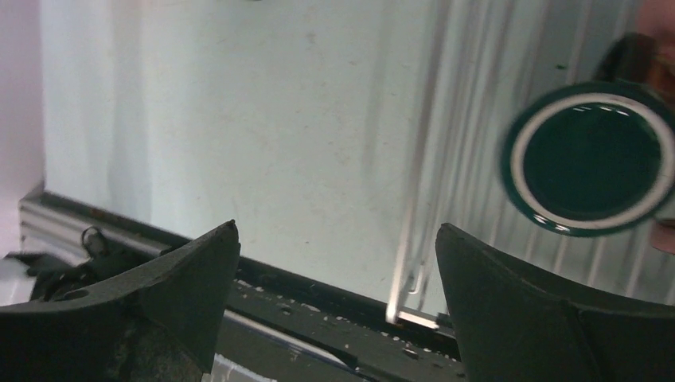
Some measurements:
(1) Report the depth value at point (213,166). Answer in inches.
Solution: 17.3
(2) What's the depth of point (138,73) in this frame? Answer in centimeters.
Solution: 47.4
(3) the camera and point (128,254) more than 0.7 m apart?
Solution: No
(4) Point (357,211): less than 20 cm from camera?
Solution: No
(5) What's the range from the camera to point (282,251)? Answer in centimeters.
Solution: 41.3
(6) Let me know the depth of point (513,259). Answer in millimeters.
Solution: 103
